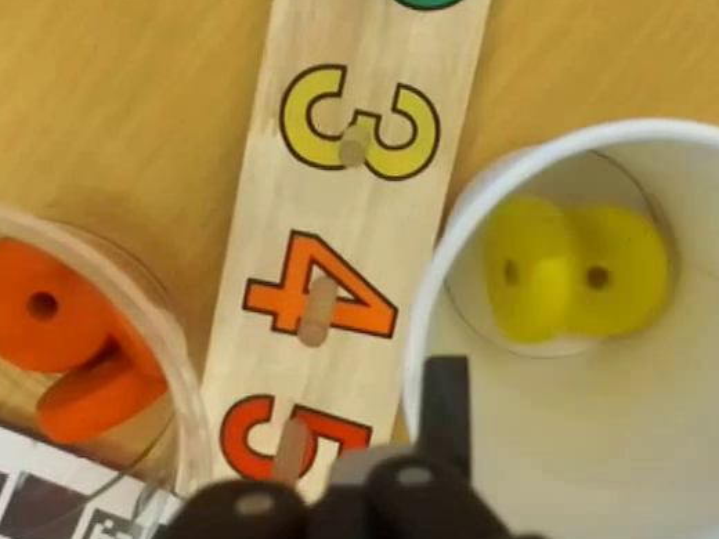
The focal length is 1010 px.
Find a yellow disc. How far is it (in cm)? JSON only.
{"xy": [530, 241], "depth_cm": 25.5}
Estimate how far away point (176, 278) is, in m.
0.278
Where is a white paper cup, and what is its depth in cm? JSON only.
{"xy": [635, 427], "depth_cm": 24.2}
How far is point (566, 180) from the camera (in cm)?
27.2
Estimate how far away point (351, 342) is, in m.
0.275
